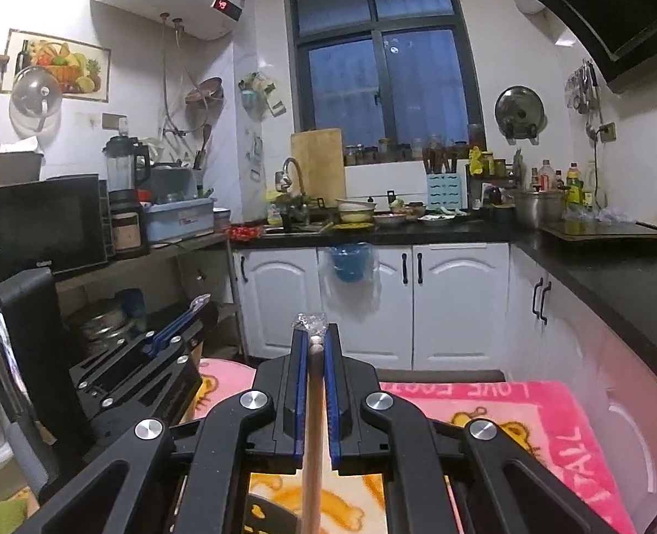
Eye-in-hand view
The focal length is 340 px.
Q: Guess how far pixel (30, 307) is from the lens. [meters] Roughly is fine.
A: The depth is 0.09 meters.
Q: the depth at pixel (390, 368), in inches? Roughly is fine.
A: I'd say 60 inches.
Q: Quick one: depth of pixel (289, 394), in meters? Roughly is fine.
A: Somewhere near 0.09 meters.
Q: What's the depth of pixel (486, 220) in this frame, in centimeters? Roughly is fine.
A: Roughly 146 centimeters.
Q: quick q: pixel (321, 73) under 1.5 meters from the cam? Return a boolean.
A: False
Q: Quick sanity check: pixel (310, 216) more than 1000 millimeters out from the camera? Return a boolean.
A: True
